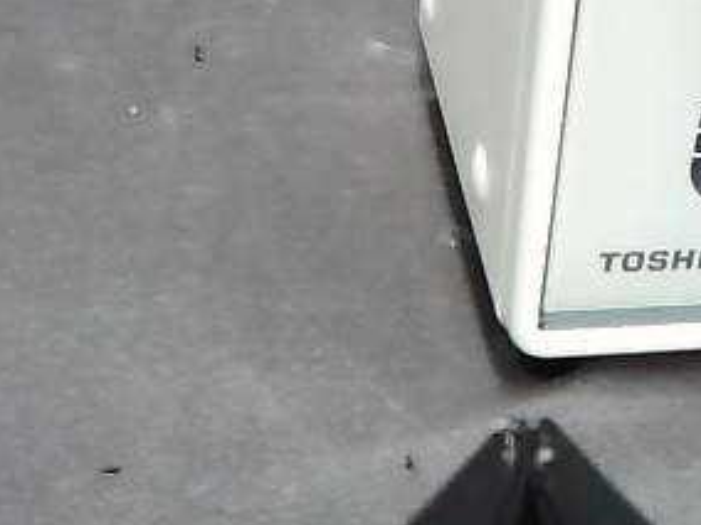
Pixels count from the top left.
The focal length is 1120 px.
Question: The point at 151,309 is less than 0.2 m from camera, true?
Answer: no

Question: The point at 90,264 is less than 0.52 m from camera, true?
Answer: yes

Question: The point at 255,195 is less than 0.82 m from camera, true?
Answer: yes

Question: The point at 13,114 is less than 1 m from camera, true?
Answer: yes

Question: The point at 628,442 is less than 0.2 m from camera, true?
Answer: no

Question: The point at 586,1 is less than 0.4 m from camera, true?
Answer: yes

